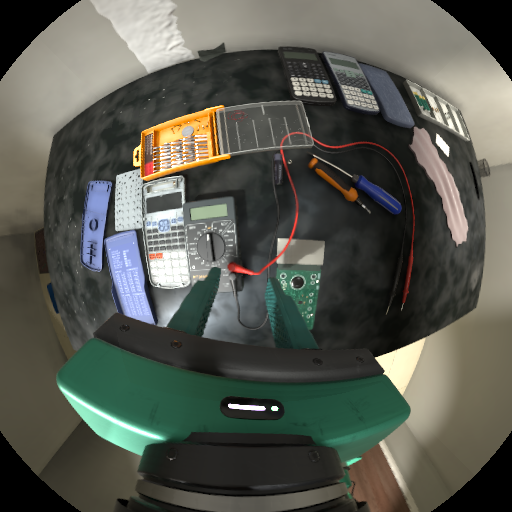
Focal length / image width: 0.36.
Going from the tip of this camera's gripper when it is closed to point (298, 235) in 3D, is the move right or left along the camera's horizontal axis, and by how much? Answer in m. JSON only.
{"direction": "right", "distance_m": 0.071}

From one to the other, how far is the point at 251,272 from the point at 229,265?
0.03 meters

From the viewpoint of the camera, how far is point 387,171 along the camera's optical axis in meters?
0.23

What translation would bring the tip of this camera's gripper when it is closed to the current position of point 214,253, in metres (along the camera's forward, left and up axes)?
(0.018, 0.037, 0.033)

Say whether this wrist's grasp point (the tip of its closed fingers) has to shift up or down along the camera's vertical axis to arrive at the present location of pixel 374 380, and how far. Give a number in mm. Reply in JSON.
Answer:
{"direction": "down", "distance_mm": 23}

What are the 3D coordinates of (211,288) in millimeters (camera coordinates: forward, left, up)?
(146, 36, -26)

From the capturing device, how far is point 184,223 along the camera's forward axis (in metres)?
0.22

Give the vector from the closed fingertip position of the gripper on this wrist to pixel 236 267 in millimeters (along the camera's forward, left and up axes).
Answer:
(12, 9, 16)

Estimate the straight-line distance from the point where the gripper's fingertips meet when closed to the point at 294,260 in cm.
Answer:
8.2

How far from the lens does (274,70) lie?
8.09 inches

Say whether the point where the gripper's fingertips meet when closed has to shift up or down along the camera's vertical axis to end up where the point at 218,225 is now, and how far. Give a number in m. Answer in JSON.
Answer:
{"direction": "up", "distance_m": 0.067}

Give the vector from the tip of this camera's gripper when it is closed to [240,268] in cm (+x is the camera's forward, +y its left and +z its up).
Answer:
(1.2, 0.4, 1.5)

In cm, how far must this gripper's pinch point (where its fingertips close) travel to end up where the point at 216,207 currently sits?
9.6

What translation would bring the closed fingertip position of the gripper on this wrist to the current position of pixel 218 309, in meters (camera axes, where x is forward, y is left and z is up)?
(0.057, 0.041, -0.049)

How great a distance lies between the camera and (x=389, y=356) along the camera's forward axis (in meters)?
1.11

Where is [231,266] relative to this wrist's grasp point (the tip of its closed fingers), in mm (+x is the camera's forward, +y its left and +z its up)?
(11, 15, 17)

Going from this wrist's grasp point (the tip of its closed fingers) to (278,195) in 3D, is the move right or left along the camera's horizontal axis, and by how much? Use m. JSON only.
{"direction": "right", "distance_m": 0.044}

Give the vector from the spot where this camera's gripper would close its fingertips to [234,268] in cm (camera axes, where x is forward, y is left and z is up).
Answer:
(1.1, 1.1, 1.5)
